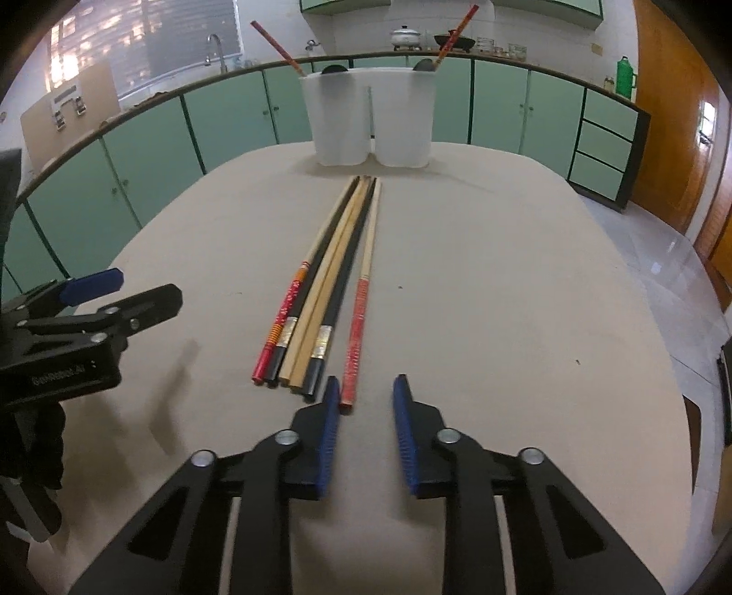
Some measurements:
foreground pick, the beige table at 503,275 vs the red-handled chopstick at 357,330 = red-handled chopstick
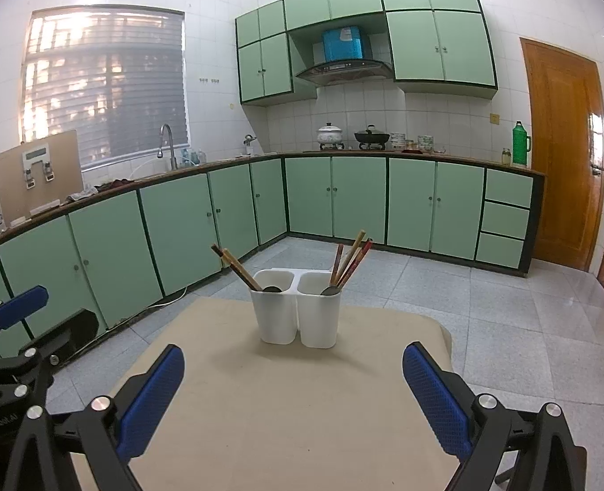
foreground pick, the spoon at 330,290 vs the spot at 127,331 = spoon at 330,290
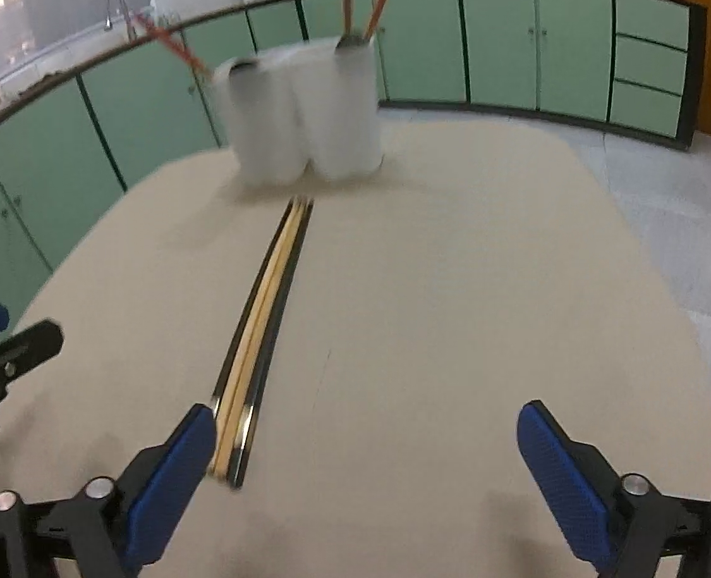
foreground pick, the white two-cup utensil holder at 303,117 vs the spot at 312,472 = spot at 312,472
